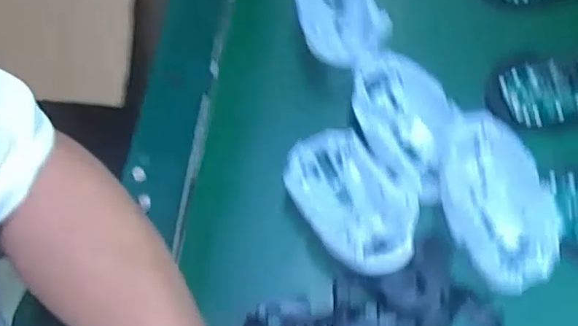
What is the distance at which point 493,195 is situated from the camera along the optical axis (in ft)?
1.37

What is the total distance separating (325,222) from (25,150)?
0.20 metres

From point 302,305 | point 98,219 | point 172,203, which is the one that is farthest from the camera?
point 172,203

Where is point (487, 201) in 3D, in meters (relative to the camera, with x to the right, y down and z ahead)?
(0.141, 0.027, 0.416)

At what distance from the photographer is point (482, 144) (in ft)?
1.35

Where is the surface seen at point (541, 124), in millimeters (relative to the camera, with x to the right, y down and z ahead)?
(201, -31, 468)

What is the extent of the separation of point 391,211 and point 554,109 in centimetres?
17.3

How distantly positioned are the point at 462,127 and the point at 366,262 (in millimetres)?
117

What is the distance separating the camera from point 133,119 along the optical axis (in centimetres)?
51.2

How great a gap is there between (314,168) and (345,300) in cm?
10.2

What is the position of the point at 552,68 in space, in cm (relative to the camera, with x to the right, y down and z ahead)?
(21.2, -7.6, 47.1)

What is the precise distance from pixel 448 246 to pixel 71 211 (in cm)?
25.0

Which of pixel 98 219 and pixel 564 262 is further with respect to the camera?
pixel 564 262

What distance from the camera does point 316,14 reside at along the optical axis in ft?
1.66

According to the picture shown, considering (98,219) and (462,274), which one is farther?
(462,274)

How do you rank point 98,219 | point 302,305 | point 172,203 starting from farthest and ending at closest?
point 172,203
point 302,305
point 98,219

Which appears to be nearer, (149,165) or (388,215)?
(388,215)

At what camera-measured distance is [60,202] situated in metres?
0.34

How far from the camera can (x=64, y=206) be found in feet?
1.13

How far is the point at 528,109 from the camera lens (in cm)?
46.8

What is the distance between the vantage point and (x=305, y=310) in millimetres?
394

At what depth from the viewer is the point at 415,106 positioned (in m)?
0.46

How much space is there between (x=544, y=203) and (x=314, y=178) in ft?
0.54
